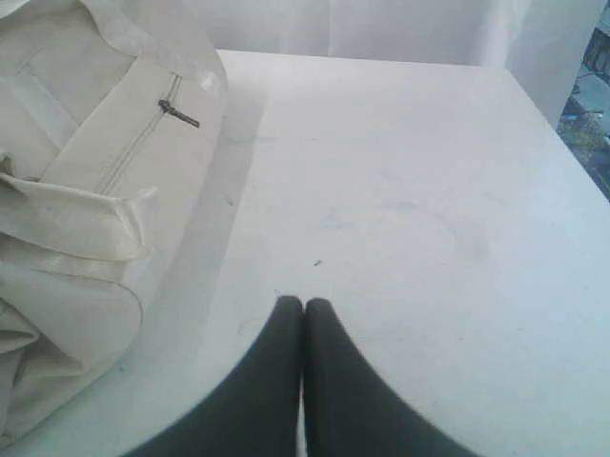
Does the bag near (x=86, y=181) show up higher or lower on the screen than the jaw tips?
higher
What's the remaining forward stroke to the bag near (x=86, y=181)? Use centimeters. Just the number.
17.7
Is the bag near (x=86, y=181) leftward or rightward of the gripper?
left
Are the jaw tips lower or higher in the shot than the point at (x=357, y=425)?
higher
